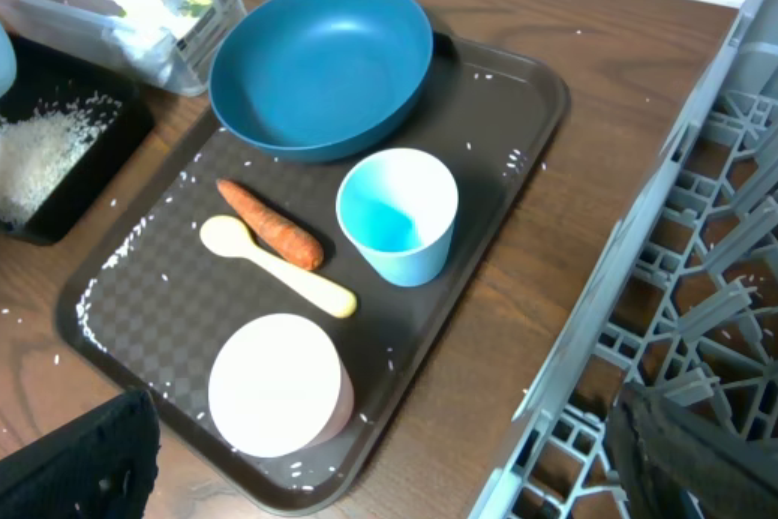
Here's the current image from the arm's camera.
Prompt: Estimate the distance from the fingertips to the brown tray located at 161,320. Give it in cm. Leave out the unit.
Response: 34.4

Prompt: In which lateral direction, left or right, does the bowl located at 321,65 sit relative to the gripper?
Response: left

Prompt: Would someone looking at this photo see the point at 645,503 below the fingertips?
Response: Yes.

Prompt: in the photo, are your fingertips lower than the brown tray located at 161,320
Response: Yes.

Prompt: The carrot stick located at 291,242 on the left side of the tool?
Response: Yes.

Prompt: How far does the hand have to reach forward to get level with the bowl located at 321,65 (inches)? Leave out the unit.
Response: 17.0

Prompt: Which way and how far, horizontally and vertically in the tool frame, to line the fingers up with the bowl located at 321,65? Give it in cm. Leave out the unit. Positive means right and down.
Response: -5.4, -3.8

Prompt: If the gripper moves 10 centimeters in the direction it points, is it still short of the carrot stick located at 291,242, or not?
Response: Yes.

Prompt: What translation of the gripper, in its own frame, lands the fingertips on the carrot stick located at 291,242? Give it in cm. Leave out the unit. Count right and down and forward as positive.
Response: -6.5, 7.8, 26.8

